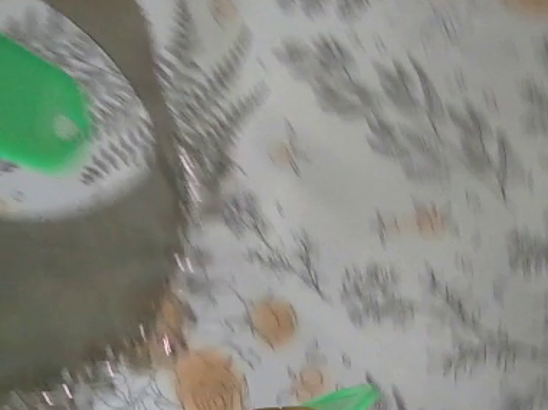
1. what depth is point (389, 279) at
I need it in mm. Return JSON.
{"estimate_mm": 205}
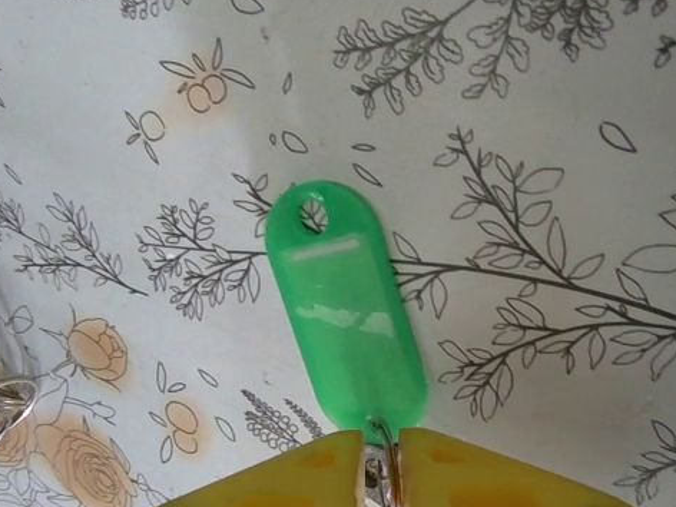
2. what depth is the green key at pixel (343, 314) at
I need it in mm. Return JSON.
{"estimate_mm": 97}
